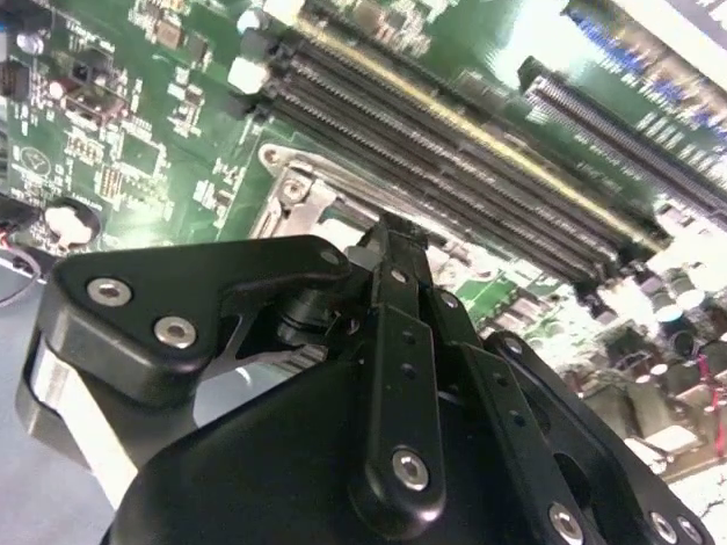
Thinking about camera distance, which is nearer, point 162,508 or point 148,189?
point 162,508

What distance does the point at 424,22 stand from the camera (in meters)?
0.132

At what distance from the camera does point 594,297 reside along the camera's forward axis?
16.8 centimetres

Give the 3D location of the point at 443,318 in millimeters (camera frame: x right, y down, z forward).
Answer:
(20, 11, 114)

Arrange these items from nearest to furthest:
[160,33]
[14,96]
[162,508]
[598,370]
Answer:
[162,508] → [160,33] → [14,96] → [598,370]

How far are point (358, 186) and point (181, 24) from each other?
0.076 m

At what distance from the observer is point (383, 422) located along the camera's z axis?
2.66 inches

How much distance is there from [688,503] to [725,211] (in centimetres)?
12.5

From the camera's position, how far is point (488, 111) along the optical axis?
0.145 m

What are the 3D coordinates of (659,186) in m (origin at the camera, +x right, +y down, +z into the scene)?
(0.095, -0.028, 0.146)

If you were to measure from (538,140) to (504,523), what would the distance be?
0.119 meters

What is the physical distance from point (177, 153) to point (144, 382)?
0.421ft

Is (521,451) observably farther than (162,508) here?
Yes

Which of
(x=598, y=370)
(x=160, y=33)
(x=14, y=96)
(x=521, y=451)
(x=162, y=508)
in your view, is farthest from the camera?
(x=598, y=370)

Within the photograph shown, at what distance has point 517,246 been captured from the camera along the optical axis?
173 mm

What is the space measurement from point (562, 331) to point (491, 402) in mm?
126

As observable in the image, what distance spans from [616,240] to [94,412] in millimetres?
164

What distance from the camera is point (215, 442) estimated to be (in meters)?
0.061

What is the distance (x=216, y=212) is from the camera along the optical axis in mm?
188

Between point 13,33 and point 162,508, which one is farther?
point 13,33

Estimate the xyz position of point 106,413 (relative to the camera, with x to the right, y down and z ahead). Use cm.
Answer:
(-3.6, 2.0, 6.4)

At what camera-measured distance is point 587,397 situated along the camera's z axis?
22.4cm

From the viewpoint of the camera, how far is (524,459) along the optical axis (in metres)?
0.073
